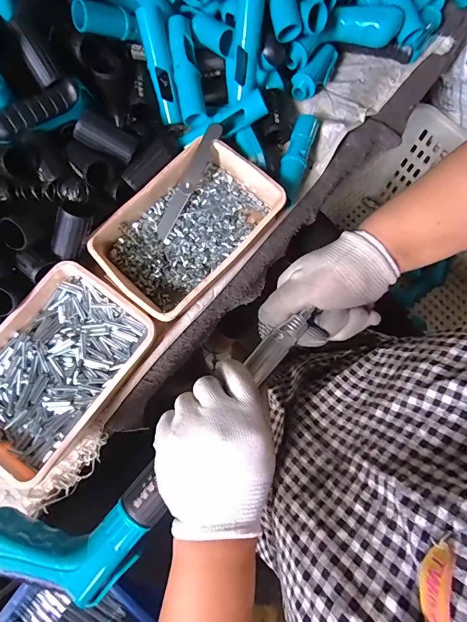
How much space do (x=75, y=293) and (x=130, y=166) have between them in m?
0.16

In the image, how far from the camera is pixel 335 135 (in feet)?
1.47

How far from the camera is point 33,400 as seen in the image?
1.192ft

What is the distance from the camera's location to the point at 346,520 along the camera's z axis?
0.22 meters

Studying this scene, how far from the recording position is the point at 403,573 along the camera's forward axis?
0.18 m

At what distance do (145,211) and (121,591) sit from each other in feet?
1.68

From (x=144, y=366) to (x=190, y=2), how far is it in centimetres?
44.8

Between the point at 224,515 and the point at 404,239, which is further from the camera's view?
the point at 404,239

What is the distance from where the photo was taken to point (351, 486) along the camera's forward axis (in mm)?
235

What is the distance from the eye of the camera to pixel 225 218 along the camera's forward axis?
42.4 centimetres

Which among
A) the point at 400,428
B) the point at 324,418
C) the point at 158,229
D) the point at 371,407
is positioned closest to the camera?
the point at 400,428

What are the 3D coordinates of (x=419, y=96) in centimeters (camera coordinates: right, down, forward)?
(26.1, -30.2, 49.1)

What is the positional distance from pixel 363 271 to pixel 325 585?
212 mm

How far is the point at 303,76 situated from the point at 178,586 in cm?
54.6

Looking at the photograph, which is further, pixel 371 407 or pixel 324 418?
pixel 324 418

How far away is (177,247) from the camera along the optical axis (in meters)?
0.42

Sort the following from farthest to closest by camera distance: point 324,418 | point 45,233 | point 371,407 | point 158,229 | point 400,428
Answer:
point 158,229 > point 45,233 > point 324,418 > point 371,407 > point 400,428

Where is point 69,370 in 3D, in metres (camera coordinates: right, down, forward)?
(-0.177, 0.065, 0.377)

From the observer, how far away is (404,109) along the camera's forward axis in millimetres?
482

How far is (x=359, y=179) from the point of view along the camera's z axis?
1.00 metres

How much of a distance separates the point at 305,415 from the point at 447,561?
152mm

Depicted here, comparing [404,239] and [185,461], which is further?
[404,239]

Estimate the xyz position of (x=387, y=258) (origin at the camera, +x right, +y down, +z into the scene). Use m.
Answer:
(0.126, -0.043, 0.285)
